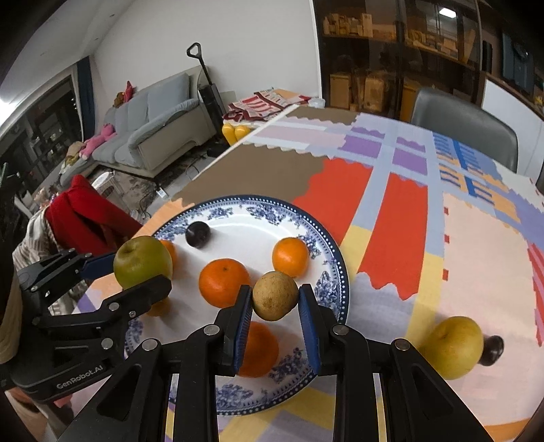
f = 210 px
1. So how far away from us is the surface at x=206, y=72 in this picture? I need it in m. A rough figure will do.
I'd estimate 1.26 meters.
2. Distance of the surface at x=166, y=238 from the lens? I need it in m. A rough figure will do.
The camera is 0.21 meters from the surface at x=166, y=238.
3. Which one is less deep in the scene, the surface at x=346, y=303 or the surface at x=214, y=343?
Should be the surface at x=214, y=343.
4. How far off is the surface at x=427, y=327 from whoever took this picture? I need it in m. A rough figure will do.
Somewhere near 0.13 meters.
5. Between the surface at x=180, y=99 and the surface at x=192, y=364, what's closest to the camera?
Should be the surface at x=192, y=364.
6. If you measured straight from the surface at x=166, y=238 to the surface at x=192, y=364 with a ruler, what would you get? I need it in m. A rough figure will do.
The distance is about 0.19 meters.
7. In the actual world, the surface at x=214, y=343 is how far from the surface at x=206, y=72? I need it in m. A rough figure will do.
About 1.89 meters apart.
